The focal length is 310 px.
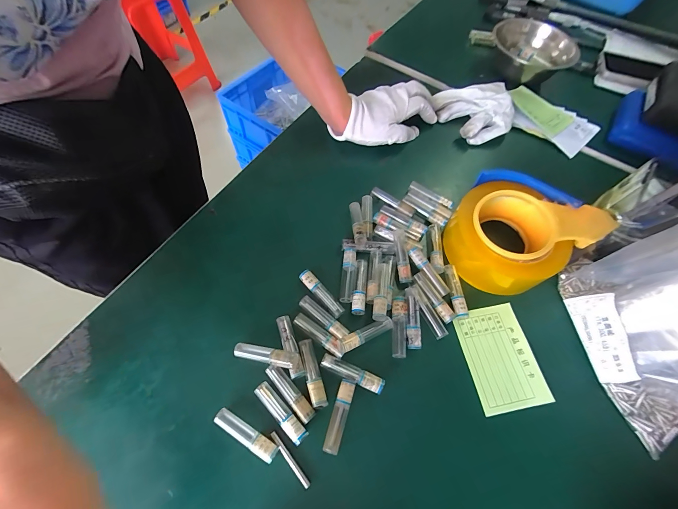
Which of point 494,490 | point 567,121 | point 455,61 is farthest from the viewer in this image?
point 455,61

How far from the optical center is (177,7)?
1.157 metres

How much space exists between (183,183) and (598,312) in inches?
23.07

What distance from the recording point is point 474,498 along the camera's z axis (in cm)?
28.7

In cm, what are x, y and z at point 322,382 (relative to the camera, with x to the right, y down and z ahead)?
(-1.5, 11.4, 27.7)

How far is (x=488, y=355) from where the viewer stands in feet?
0.997

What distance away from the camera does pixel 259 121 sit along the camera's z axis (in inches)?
28.64

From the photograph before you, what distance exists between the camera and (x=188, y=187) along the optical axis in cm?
53.5

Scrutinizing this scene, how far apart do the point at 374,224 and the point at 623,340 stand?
24.9 centimetres

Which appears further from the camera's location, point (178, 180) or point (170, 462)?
point (178, 180)

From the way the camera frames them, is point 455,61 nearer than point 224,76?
Yes

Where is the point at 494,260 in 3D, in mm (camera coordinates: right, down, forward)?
(154, 6, 308)

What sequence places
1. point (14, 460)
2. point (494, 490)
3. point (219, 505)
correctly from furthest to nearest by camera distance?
point (494, 490), point (219, 505), point (14, 460)

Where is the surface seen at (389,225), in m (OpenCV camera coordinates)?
(0.057, -0.033, 0.353)

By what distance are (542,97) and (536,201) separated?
0.247m

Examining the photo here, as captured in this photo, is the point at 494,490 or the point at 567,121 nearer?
the point at 494,490

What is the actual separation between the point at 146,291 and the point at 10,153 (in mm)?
163

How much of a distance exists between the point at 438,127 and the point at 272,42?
24.1cm

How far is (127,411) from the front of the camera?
262 mm

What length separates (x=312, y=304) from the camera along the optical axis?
1.020 feet

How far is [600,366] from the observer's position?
0.288 m

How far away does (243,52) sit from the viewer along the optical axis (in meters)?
1.709

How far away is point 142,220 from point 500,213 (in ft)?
1.626
